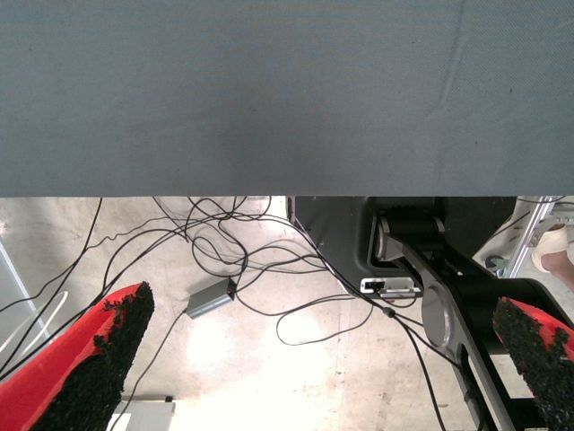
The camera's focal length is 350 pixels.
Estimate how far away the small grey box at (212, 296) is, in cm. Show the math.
True size ≈ 23.4 cm
Opposite edges: (184, 311), (236, 285)
Size in the image = √((236 - 184)² + (311 - 285)²) = 58 px
Depth = focal length · true size / size in the image = 350 · 23.4 / 58 = 141.2 cm
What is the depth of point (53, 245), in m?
1.324
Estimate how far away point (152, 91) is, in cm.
22.1
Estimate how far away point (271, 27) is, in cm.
20.5
